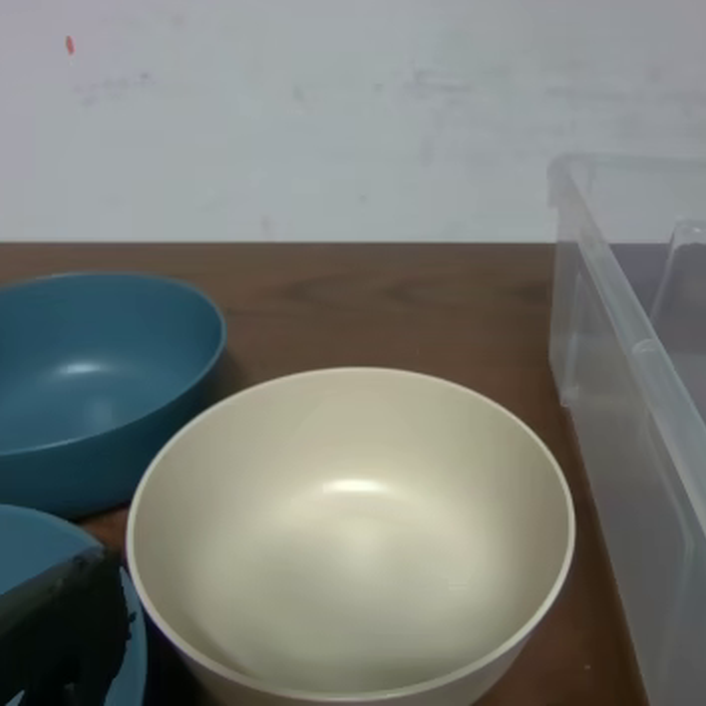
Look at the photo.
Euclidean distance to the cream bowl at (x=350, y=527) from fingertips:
233 millimetres
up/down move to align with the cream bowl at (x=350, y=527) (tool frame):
down 147 millimetres
